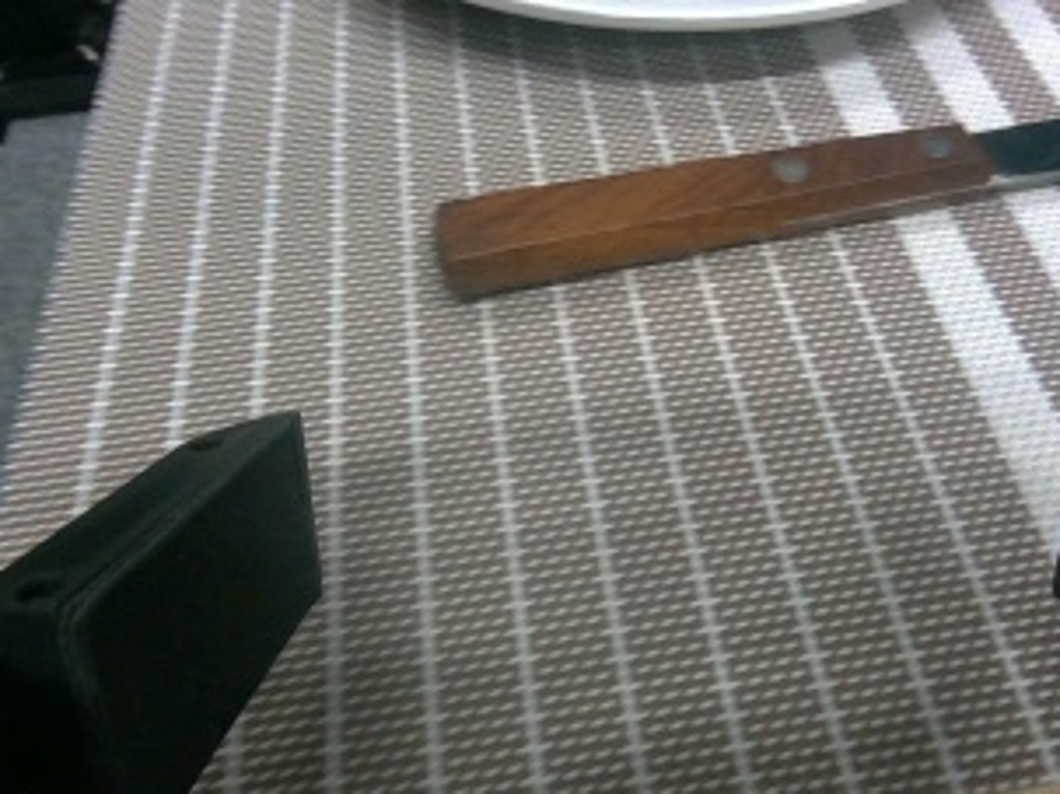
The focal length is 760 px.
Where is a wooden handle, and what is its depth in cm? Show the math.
Position in the image: (530, 236)
Opposite edges: (441, 252), (987, 161)
Span in pixels = √((987 - 441)² + (252 - 161)²) = 554 px
Physical span ≈ 10.2 cm
Distance = focal length × physical span / span in pixels = 760 × 10.2 / 554 = 14.0 cm
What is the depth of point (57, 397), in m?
0.124
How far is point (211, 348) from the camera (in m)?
0.128
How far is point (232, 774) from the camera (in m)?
0.096
